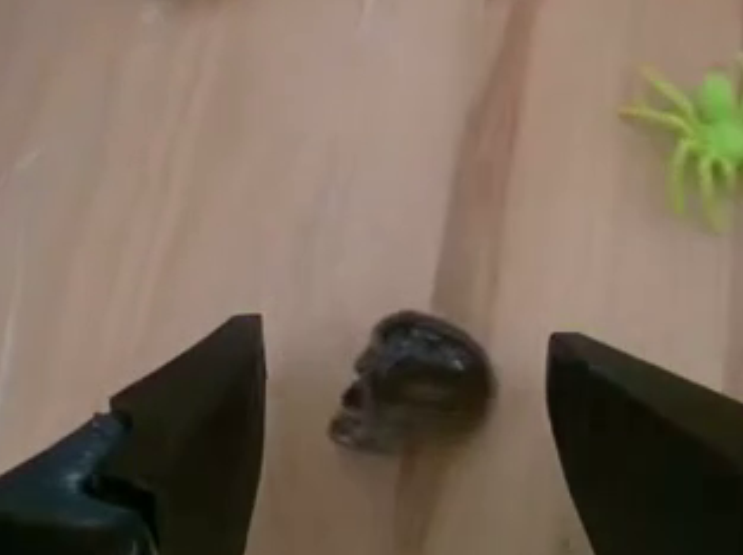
Passing an item from the spot of the green spider @ (732, 131) to the spot of the dark brown trinket @ (421, 392), which image direction does it move: left or right?
left
Suppose I flip the picture like a mirror. Where does the dark brown trinket @ (421, 392) land relative to the green spider @ (732, 131): left or right?
right
